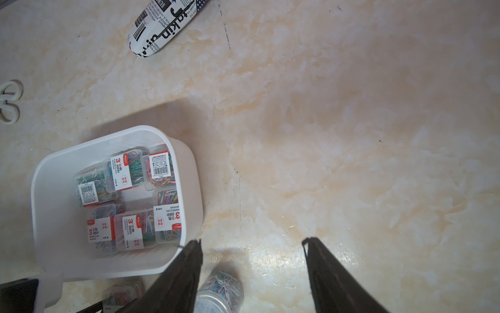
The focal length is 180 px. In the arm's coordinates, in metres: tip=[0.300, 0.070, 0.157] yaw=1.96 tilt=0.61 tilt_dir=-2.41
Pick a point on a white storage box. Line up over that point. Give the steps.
White storage box: at (60, 216)
Where the gripper would land: (277, 206)
Offset right in the picture: about -0.345 m
Offset up in the picture: about -0.024 m
Picture right, in the arm's axes = (cos(yaw), sin(yaw)) = (cos(1.96), sin(1.96)) = (-0.379, 0.925)
Picture up, in the arm's axes = (-sin(yaw), cos(yaw)) = (-0.925, -0.379)
Move = offset right * picture right + offset up * picture up = -0.345 * (-0.379, 0.925) + (-0.024) * (-0.925, -0.379) = (0.153, -0.310) m
Goal = tip + move = (0.300, 0.070) + (0.153, -0.310) = (0.453, -0.240) m
Distance to move = sqrt(0.153^2 + (-0.310)^2) = 0.346 m
Lined up before moving (within 0.02 m)? 0.346 >= 0.02, so no
